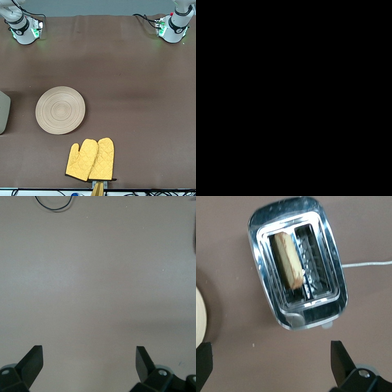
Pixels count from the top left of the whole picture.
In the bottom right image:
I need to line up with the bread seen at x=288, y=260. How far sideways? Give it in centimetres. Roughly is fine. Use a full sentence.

For the fingers to line up with the bread seen at x=288, y=260, the hand should shift 2 cm to the right.

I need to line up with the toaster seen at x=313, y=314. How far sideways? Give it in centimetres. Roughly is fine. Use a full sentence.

For the fingers to line up with the toaster seen at x=313, y=314, the hand should shift 7 cm to the right.

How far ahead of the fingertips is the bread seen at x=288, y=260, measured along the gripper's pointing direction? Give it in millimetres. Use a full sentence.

The gripper's remaining advance to be level with the bread seen at x=288, y=260 is 213 mm.

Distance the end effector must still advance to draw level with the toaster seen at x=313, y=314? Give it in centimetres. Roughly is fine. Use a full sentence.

Ignoring sideways offset, the toaster seen at x=313, y=314 is ahead of the fingertips along the approach axis by 22 cm.

